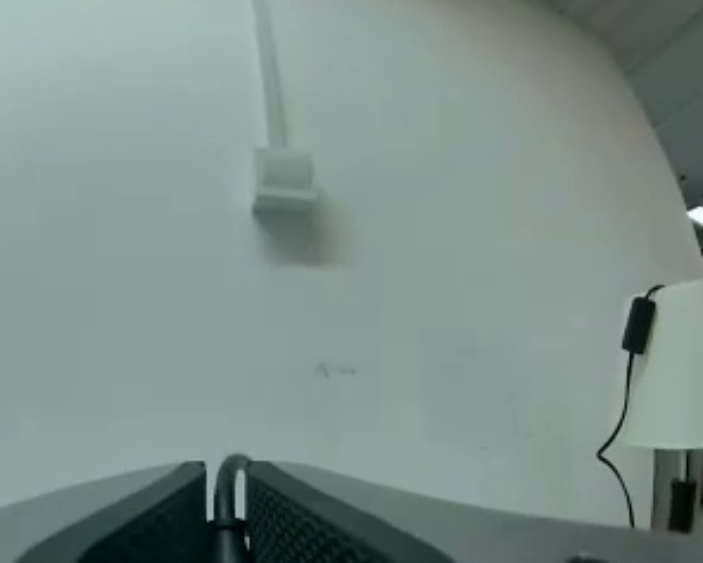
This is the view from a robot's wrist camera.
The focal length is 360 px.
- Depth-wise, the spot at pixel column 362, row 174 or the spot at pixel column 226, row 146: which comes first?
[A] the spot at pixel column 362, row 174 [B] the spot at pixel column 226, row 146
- [B]
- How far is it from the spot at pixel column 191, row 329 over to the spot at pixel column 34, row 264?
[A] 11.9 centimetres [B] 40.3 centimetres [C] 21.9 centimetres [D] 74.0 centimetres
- [C]
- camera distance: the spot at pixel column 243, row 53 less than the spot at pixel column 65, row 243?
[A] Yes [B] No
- [B]
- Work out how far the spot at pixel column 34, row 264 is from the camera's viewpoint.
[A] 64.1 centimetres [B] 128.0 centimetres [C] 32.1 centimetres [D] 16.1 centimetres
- [C]
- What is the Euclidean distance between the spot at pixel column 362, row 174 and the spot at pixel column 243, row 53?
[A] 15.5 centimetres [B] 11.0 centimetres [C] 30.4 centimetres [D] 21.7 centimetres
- [C]
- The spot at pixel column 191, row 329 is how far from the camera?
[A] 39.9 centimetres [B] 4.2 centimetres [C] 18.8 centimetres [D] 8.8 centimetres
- [A]
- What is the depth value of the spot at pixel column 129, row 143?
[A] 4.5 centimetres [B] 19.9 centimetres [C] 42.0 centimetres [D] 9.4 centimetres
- [C]
